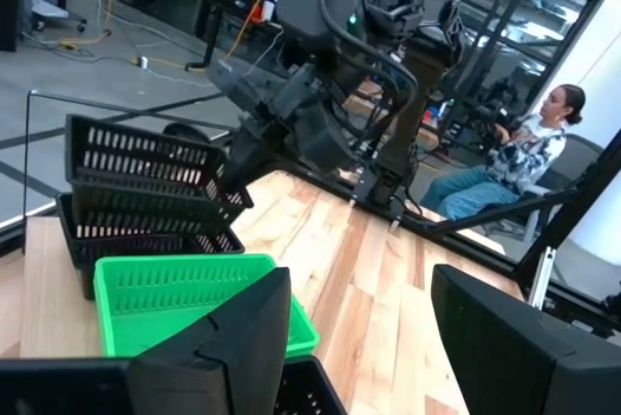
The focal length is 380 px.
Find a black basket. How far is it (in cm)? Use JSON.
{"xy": [144, 173], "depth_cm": 41.9}
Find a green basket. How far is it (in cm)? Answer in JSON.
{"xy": [157, 290], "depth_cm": 33.1}
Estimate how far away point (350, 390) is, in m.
0.43
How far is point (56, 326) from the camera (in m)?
0.31
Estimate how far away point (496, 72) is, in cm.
347.0
